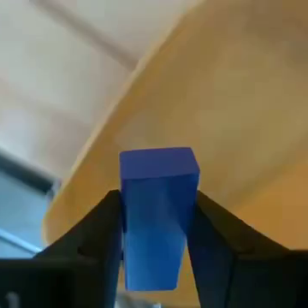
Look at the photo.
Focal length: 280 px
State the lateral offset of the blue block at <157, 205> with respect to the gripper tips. right 2 mm
